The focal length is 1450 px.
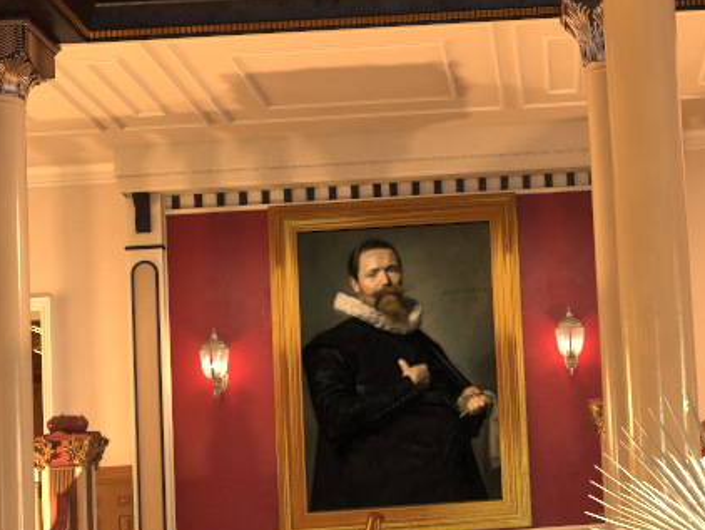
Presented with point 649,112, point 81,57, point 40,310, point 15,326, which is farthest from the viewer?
point 40,310

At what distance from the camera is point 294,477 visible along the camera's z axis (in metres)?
14.9

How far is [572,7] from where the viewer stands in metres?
10.2

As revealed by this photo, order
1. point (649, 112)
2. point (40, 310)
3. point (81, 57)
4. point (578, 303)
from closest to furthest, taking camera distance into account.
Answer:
1. point (649, 112)
2. point (81, 57)
3. point (578, 303)
4. point (40, 310)

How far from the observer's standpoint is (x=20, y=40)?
10684 mm

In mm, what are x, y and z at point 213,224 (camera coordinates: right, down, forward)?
(-1382, -379, 15551)

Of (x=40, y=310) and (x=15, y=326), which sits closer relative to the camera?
(x=15, y=326)

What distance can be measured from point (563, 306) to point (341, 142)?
2.79 meters

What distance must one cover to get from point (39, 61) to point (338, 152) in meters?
4.64

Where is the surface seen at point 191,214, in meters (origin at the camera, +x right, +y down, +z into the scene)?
(-1.60, -0.48, 15.61)

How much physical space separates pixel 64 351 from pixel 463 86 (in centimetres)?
513

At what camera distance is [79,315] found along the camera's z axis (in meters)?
15.8

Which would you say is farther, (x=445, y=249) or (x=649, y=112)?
(x=445, y=249)

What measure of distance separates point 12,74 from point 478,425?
19.9 ft

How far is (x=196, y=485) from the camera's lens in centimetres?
1507

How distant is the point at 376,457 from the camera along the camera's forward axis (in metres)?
14.8

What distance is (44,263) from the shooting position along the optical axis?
16.0 m

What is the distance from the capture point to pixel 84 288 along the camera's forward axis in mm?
15878

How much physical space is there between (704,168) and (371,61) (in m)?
4.18

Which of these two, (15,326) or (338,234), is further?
(338,234)

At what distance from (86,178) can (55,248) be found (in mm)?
791

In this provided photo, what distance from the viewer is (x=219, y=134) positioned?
15.1 meters

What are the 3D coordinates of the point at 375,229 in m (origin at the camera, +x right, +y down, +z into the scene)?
(0.25, -0.35, 15.28)
